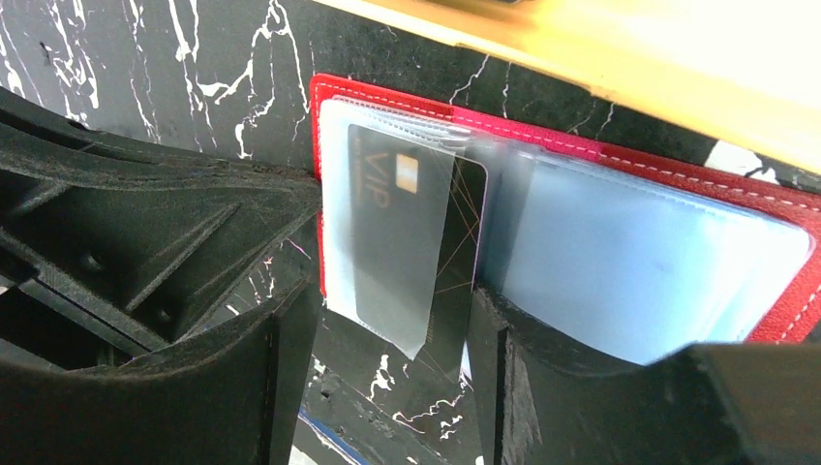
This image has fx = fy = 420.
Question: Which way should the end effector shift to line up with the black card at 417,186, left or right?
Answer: The black card at 417,186? right.

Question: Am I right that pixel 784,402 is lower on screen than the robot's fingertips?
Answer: Yep.

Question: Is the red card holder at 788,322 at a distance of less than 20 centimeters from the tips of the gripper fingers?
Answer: Yep

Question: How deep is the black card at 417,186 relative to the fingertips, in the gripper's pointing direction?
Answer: 0.013 meters from the fingertips.

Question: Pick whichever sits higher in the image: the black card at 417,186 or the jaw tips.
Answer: In the image, the black card at 417,186 appears higher than the jaw tips.

